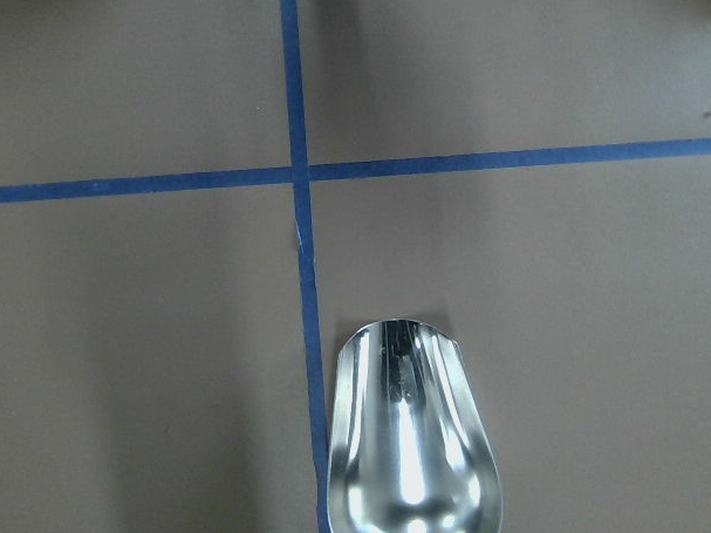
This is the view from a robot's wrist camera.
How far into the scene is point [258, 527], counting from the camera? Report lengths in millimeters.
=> About 336 millimeters
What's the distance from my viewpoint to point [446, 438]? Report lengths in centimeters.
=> About 32.5 centimeters
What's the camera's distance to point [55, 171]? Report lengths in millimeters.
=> About 326 millimeters
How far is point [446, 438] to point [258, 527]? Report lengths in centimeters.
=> About 13.0 centimeters
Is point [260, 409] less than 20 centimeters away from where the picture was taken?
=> Nope
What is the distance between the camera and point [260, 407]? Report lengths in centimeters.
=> About 33.5 centimeters
